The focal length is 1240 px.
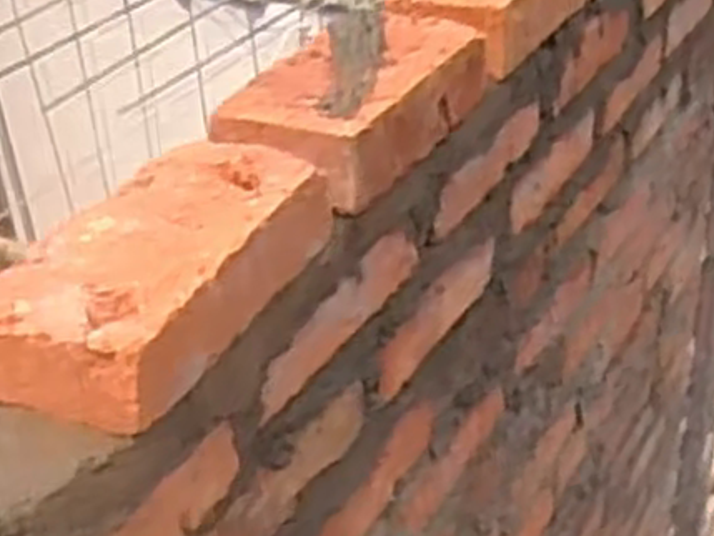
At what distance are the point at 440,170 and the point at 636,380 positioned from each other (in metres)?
0.583

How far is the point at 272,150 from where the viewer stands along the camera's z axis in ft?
1.799

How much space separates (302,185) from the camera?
0.525 meters

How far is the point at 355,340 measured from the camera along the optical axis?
0.607 meters

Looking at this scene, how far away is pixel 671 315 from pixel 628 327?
16.3cm

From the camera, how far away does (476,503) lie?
82.6 centimetres

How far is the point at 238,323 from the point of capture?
496 mm

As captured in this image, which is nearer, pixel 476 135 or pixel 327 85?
pixel 327 85

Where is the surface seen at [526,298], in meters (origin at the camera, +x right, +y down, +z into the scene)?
(0.115, 0.021, 0.834)

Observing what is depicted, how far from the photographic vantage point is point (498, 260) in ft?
2.508

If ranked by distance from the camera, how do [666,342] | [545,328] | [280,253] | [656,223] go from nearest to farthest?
[280,253] → [545,328] → [656,223] → [666,342]

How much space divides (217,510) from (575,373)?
1.691 ft

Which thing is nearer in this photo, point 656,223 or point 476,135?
point 476,135

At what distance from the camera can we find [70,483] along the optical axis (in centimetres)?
42.9

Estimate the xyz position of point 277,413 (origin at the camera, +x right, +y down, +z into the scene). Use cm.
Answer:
(-3.5, 6.5, 55.2)

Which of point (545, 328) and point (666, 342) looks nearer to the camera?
point (545, 328)

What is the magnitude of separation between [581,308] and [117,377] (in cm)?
56.9

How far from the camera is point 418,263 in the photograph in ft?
2.133

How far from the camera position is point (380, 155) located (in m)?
0.574

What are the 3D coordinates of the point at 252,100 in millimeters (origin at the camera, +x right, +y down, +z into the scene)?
(-50, -80, 597)

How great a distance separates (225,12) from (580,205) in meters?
1.994

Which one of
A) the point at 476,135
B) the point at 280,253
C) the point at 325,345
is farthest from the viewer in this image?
the point at 476,135

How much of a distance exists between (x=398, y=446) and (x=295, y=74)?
21.1 centimetres
